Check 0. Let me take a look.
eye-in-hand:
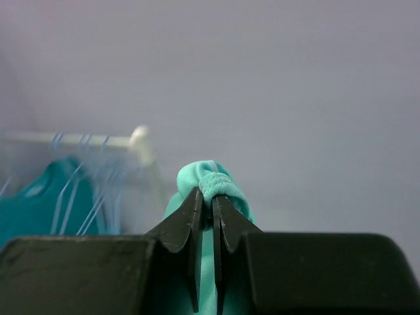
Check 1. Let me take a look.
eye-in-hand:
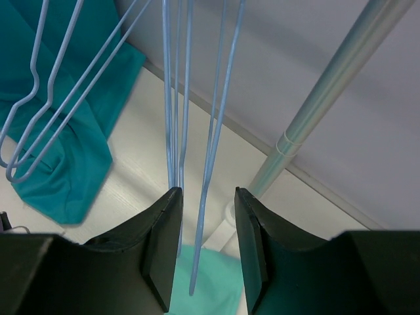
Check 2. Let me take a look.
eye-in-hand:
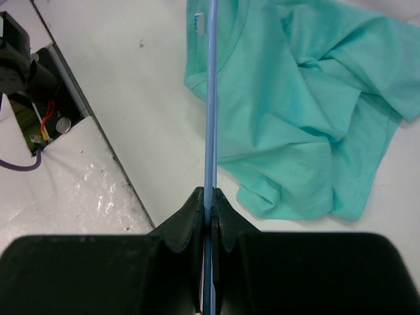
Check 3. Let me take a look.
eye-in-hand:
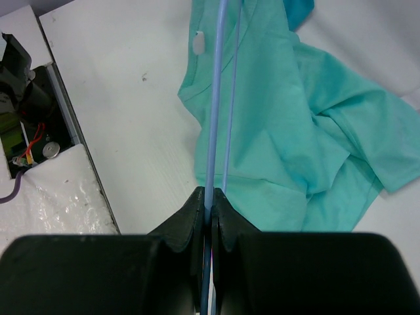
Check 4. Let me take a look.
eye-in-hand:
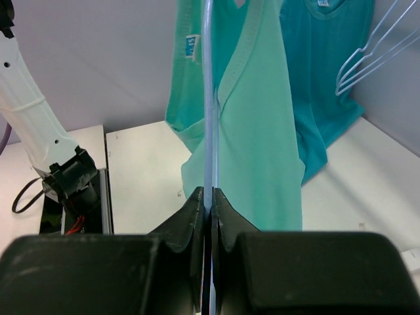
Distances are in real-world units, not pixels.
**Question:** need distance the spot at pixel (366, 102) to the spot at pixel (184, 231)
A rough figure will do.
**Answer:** roughly 82 cm

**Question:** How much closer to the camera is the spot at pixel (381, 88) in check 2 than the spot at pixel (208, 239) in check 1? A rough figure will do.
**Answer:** 11 cm

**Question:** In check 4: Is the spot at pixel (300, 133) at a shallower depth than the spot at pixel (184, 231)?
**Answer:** no

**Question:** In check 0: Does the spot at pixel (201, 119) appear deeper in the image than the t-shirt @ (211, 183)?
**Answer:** yes

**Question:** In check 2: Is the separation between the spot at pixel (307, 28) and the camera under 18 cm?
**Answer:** no

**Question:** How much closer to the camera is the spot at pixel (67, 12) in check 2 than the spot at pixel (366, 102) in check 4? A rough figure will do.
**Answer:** 20 cm

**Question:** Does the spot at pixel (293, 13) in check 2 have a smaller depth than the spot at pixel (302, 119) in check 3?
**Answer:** no

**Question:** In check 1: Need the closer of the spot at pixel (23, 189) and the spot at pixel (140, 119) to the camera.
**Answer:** the spot at pixel (23, 189)

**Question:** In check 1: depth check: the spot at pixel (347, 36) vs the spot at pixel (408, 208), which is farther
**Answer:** the spot at pixel (408, 208)

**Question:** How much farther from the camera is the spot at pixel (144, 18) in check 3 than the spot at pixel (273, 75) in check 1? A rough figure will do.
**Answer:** 8 cm

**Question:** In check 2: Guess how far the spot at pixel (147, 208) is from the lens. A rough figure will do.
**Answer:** roughly 39 cm

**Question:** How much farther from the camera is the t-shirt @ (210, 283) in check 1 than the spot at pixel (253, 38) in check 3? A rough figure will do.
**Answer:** 10 cm

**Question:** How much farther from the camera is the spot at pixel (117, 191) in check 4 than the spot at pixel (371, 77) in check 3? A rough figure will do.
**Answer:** 13 cm

